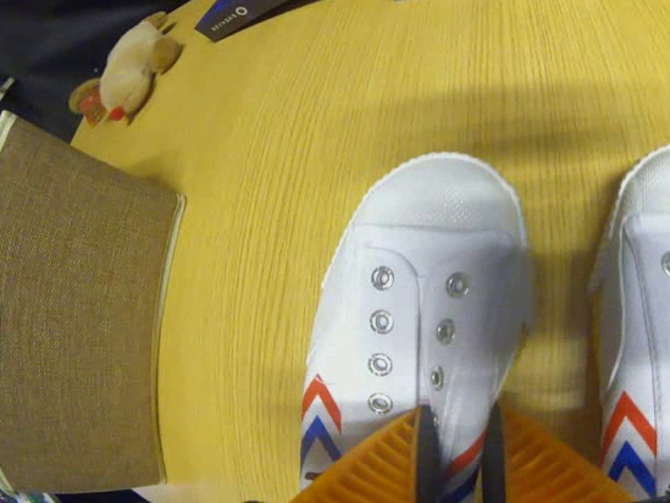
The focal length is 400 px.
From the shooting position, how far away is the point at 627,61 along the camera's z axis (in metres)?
0.158

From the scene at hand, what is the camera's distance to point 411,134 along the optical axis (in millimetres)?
218

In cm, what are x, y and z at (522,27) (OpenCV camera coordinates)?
(10.7, -17.0, 20.1)

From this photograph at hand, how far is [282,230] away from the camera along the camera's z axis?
252 mm

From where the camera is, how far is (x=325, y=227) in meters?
0.233

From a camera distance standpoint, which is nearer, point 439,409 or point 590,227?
point 439,409

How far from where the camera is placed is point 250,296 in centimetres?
25.2

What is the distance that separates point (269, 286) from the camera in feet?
0.807

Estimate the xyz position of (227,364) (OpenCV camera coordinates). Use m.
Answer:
(-0.075, 0.082, 0.251)

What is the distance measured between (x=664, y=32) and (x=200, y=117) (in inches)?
15.24

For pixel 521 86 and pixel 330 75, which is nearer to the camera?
pixel 521 86

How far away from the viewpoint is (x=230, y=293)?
0.864 feet

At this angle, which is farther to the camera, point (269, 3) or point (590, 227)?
point (269, 3)

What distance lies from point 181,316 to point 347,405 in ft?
0.607

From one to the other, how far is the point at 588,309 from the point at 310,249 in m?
0.154

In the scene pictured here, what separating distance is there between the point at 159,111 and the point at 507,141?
40.4 cm

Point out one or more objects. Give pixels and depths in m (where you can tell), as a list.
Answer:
- yellow wood-grain table (551, 106): 0.177 m
- small tan plush toy (131, 73)
- storage box (64, 326)

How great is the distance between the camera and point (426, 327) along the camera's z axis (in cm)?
14.2
